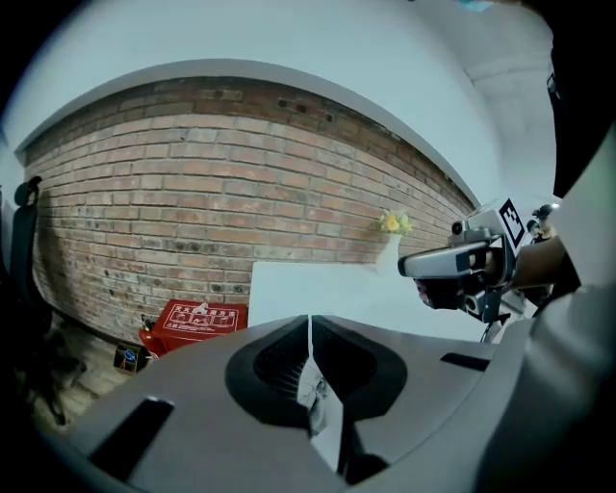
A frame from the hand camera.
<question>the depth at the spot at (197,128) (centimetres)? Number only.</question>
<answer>35.0</answer>
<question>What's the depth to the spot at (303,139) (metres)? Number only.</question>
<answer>0.473</answer>
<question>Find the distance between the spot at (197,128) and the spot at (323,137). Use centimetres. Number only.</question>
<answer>47.0</answer>
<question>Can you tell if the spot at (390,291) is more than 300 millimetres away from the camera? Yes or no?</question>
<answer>Yes.</answer>
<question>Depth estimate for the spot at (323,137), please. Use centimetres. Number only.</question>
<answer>49.0</answer>
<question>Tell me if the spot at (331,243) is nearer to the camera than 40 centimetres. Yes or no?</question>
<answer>No.</answer>
